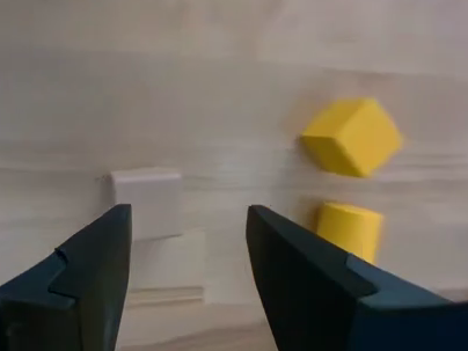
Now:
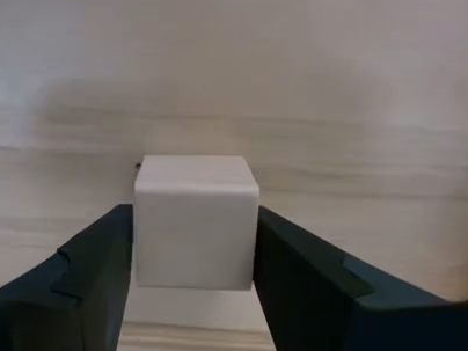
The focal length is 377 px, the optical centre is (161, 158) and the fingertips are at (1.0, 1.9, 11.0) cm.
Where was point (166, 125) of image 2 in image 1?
[119, 152]
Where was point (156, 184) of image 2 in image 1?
[130, 178]
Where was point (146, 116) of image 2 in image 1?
[106, 147]
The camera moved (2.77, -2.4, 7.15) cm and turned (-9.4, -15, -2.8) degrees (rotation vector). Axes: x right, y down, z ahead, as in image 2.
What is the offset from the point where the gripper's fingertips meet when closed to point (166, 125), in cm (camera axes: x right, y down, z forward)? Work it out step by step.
In image 1: (119, 152)
Lens distortion: small
With the camera's turn undone = (119, 152) rotated by (9.4, 15, 2.8) degrees = (221, 89)
Parallax in x = 221 − 166 = 55 px
Pixels from centre = 221 − 161 = 60 px
Depth = (focal length × move right − pixels from centre × move ahead) / parallax = (377 × 2.77 − 60 × 7.15) / 55 = (1044.29 − 429) / 55 = 615.29 / 55 = 11.2 cm
Right of the camera = (x − centre x) × depth / focal length = (166 − 161) × 11.2 / 377 = 0.1 cm
Down from the camera = (y − centre y) × depth / focal length = (125 − 158) × 11.2 / 377 = -1.0 cm
Offset = (right, down, depth) − fingertips = (0.1, -1.0, 11.2) − (1.0, 1.9, 11.0) = (-0.9, -2.9, 0.2) cm
Between the fingers? no
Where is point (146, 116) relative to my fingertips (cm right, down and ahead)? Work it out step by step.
In image 1: (106, 147)
Lens distortion: small
With the camera's turn undone = (106, 147) rotated by (9.4, 15, 2.8) degrees = (208, 84)
Parallax in x = 208 − 146 = 62 px
Pixels from centre = 208 − 161 = 47 px
Depth = (focal length × move right − pixels from centre × move ahead) / parallax = (377 × 2.77 − 47 × 7.15) / 62 = (1044.29 − 336.05) / 62 = 708.24 / 62 = 11.4 cm
Right of the camera = (x − centre x) × depth / focal length = (146 − 161) × 11.4 / 377 = -0.5 cm
Down from the camera = (y − centre y) × depth / focal length = (116 − 158) × 11.4 / 377 = -1.3 cm
Offset = (right, down, depth) − fingertips = (-0.5, -1.3, 11.4) − (1.0, 1.9, 11.0) = (-1.5, -3.2, 0.4) cm
Between the fingers? no
